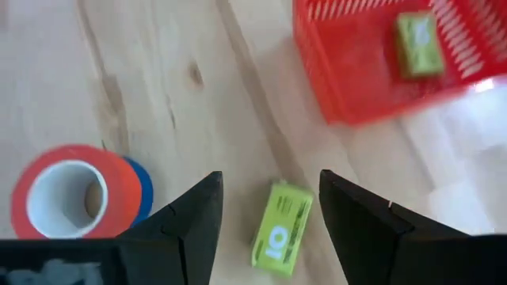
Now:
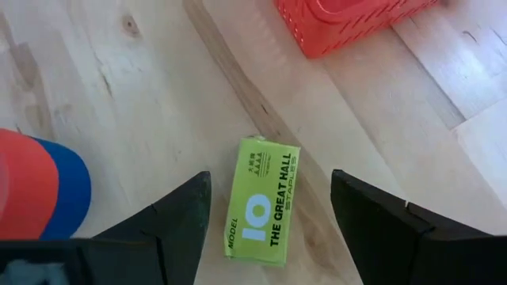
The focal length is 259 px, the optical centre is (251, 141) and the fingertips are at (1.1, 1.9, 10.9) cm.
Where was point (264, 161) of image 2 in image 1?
[288, 203]
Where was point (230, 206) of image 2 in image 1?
[260, 231]
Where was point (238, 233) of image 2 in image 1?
[262, 251]
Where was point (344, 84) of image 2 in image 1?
[350, 150]
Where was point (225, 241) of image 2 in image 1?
[252, 255]
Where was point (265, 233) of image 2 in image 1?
[281, 254]
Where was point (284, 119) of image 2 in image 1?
[302, 168]
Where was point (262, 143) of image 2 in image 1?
[288, 190]
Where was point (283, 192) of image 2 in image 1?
[297, 228]
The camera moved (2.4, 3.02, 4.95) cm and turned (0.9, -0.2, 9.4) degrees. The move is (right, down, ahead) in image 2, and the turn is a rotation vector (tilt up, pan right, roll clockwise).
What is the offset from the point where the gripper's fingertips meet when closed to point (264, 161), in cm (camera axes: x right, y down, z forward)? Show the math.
Same point in image 1: (288, 203)
Lens distortion: small
Without the rotation = (288, 203) rotated by (-0.9, 0.2, -9.4) degrees = (299, 200)
Disparity in y = 200 - 161 = 39 px
Pixels from centre = 200 - 141 = 59 px
Depth = (focal length · move down - pixels from centre · move ahead) / disparity = (259 · 3.02 - 59 · 4.95) / 39 = (782.18 - 292.05) / 39 = 490.13 / 39 = 12.6 cm
Right of the camera = (x - centre x) · depth / focal length = (264 - 251) · 12.6 / 259 = 0.6 cm
Down from the camera = (y - centre y) · depth / focal length = (161 - 141) · 12.6 / 259 = 1.0 cm
Offset = (right, down, depth) - fingertips = (0.6, 1.0, 12.6) - (1.1, 1.9, 10.9) = (-0.5, -0.9, 1.7) cm
Between the fingers? no
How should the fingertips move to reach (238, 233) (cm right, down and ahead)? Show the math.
Same point in image 1: (262, 251)
Lens distortion: small
Without the rotation = (262, 251) rotated by (-0.9, 0.2, -9.4) degrees = (281, 252)
Disparity in x = 281 - 238 = 43 px
Pixels from centre = 281 - 251 = 30 px
Depth = (focal length · move right - pixels from centre · move ahead) / disparity = (259 · 2.4 - 30 · 4.95) / 43 = (621.6 - 148.5) / 43 = 473.1 / 43 = 11.0 cm
Right of the camera = (x - centre x) · depth / focal length = (238 - 251) · 11.0 / 259 = -0.6 cm
Down from the camera = (y - centre y) · depth / focal length = (233 - 141) · 11.0 / 259 = 3.9 cm
Offset = (right, down, depth) - fingertips = (-0.6, 3.9, 11.0) - (1.1, 1.9, 10.9) = (-1.7, 2.0, 0.1) cm
Between the fingers? no
